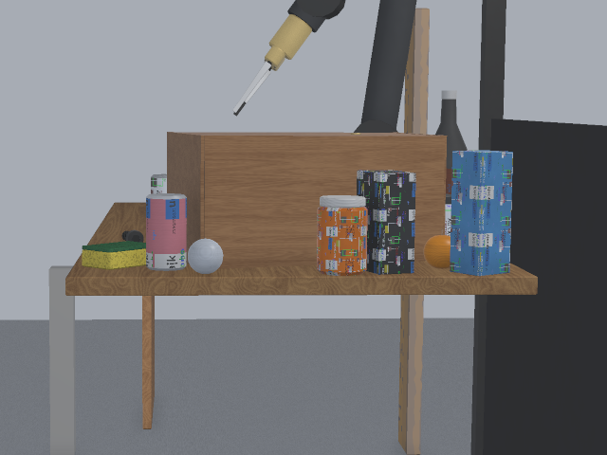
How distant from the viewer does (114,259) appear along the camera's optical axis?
209.9 cm

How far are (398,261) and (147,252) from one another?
0.410 m

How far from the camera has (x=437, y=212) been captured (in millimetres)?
2263

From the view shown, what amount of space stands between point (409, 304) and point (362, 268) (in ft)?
7.052

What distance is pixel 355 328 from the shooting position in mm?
6591

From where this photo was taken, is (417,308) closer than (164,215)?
No

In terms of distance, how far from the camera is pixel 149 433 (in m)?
4.477

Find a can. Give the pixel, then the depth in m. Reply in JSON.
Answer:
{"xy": [166, 231], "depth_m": 2.082}

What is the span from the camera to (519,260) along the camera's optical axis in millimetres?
3244

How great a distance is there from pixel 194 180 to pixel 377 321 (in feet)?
15.525

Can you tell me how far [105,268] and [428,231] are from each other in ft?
1.863

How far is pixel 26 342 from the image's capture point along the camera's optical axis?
610.7 cm

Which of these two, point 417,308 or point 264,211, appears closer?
point 264,211

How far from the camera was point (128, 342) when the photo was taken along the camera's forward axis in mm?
6137

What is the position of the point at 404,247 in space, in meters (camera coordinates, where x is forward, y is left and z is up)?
(2.088, -0.164, -0.033)

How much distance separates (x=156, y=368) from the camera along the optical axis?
5.563 metres

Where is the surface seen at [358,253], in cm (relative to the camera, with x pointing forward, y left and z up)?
(205.6, -8.7, -4.2)
